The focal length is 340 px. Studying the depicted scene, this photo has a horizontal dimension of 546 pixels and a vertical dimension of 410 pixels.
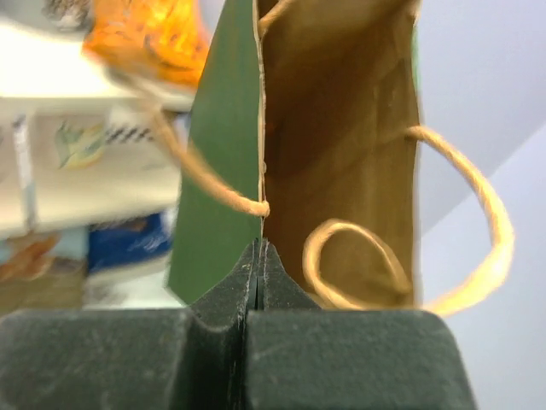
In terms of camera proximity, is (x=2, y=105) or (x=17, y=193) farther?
(x=17, y=193)

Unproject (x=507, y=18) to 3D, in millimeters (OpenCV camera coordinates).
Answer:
(356, -289, 508)

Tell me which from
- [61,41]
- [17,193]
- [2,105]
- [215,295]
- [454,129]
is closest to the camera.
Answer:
[215,295]

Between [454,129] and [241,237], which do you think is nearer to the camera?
[241,237]

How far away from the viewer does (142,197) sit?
533 millimetres

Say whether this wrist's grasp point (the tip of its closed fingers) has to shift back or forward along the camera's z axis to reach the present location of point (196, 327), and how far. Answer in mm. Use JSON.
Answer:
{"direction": "back", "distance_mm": 109}

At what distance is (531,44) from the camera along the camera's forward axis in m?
0.524

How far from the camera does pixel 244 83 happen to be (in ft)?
0.547

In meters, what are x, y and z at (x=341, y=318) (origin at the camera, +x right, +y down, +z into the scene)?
(0.007, 0.011, 0.033)

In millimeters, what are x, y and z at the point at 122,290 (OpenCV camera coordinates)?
(-302, 166, 657)

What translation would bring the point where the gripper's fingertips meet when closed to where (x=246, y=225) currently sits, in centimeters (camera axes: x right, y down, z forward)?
(-0.8, -1.1, 1.4)

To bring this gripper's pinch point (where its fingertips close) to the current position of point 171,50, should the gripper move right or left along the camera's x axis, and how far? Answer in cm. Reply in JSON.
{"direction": "left", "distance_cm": 10.8}

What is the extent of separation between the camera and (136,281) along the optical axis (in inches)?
26.68

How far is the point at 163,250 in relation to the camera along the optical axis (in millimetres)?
653

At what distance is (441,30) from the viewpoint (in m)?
0.537

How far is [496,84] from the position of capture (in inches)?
22.67

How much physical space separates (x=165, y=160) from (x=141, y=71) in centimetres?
24.7

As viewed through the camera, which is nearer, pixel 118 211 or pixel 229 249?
pixel 229 249

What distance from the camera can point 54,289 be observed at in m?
0.561

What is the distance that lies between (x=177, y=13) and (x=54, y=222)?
331mm

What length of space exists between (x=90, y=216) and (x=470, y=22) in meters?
0.656

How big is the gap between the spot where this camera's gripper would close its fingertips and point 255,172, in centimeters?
3.6

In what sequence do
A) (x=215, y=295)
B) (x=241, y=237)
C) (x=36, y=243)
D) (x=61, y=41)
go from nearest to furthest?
(x=215, y=295) < (x=241, y=237) < (x=61, y=41) < (x=36, y=243)

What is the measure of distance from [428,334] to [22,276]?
0.701 meters

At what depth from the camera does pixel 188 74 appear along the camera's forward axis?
0.375m

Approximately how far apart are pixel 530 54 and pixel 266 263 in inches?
25.35

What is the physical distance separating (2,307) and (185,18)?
20.65 inches
